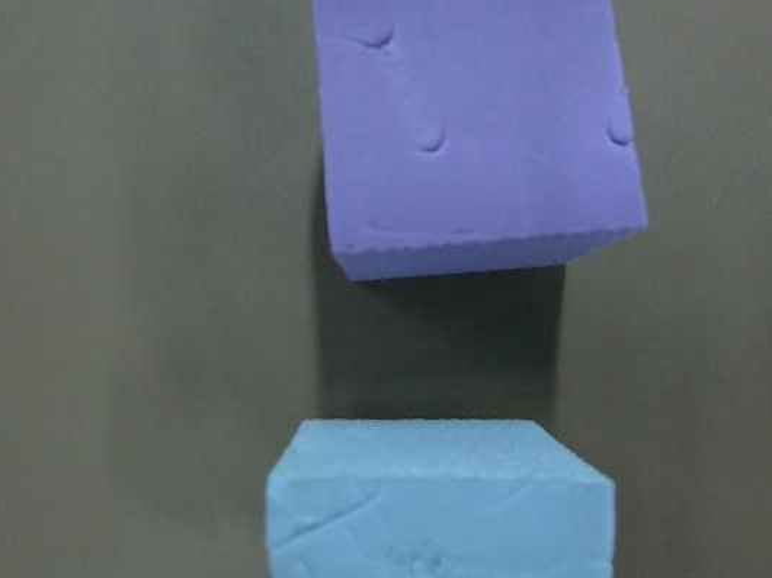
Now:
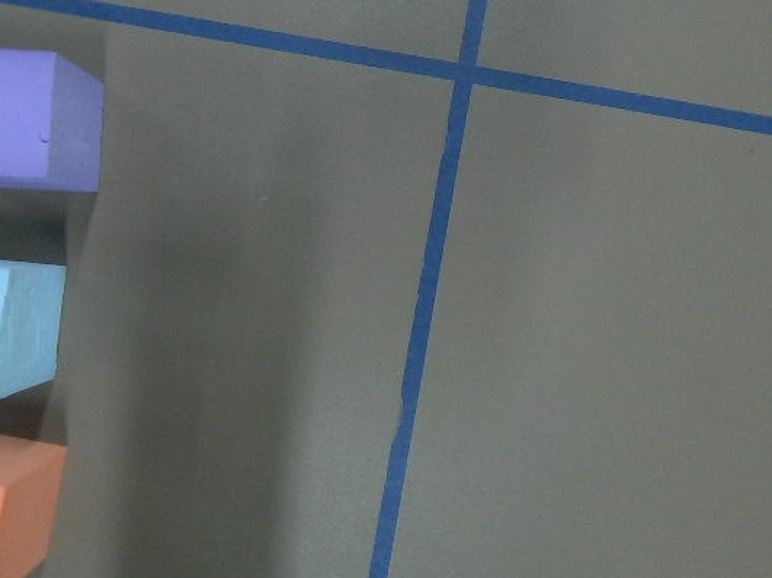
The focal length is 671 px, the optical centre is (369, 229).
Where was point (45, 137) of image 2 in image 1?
[622, 133]
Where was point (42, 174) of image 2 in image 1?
[638, 220]
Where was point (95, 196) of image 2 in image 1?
[561, 273]
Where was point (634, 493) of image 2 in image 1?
out of view
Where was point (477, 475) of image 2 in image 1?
out of view
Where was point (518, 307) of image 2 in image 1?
out of view
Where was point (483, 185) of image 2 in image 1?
out of view
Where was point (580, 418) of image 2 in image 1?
out of view
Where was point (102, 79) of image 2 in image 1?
hidden
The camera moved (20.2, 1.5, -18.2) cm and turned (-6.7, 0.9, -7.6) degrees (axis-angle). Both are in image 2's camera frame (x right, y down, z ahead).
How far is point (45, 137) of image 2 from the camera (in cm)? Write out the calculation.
In image 1: (622, 133)
Lens distortion: small
Without the rotation = (622, 133) rotated by (6.7, -0.9, 7.6) degrees = (631, 87)
Shift in x = 631 − 45 = 586 px
Pixels from centre = 631 − 369 = 262 px
Depth = (focal length × move right − pixels from centre × move ahead) / shift = (671 × 20.2 − 262 × (-18.2)) / 586 = (13554.2 − (-4768.4)) / 586 = 18322.6 / 586 = 31.3 cm
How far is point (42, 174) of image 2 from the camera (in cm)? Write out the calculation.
In image 1: (638, 220)
Lens distortion: small
Without the rotation = (638, 220) rotated by (6.7, -0.9, 7.6) degrees = (631, 177)
Shift in x = 631 − 42 = 589 px
Pixels from centre = 631 − 369 = 262 px
Depth = (focal length × move right − pixels from centre × move ahead) / shift = (671 × 20.2 − 262 × (-18.2)) / 589 = (13554.2 − (-4768.4)) / 589 = 18322.6 / 589 = 31.1 cm
